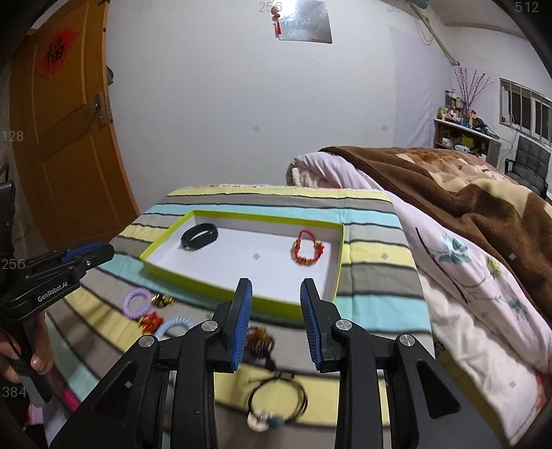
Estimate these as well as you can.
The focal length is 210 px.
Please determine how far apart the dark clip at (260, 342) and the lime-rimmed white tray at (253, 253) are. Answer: 0.149 metres
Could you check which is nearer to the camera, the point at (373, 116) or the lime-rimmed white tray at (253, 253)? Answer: The lime-rimmed white tray at (253, 253)
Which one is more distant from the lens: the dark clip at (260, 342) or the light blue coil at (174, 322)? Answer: The light blue coil
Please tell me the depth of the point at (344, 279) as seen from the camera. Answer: 0.253 metres
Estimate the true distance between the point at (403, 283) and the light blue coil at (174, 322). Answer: 0.284 metres
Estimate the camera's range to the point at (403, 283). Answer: 0.228 metres
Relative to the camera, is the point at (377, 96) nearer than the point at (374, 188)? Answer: No
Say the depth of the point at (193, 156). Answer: 1.232 metres
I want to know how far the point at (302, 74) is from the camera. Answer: 1.102 metres
